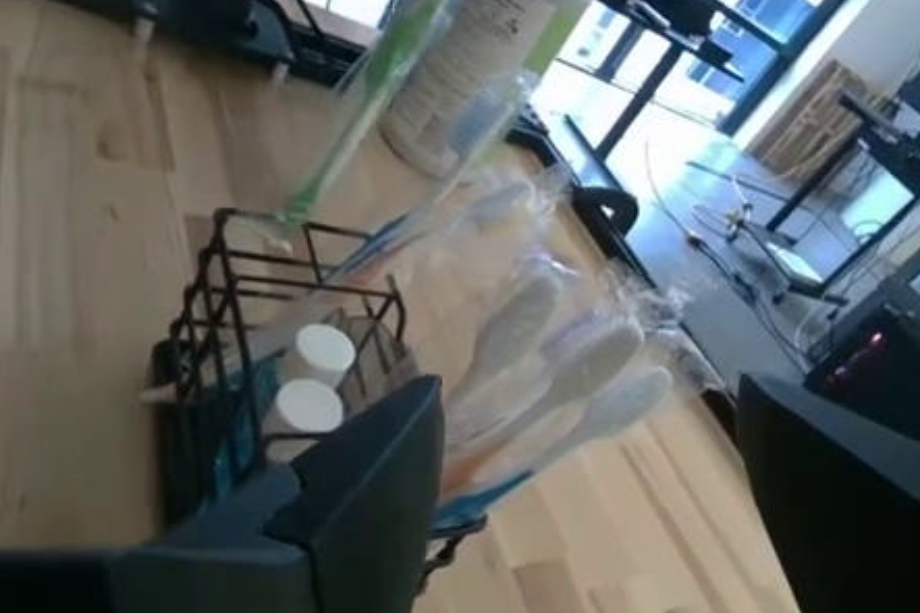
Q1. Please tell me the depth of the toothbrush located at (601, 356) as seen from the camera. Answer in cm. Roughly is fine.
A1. 20

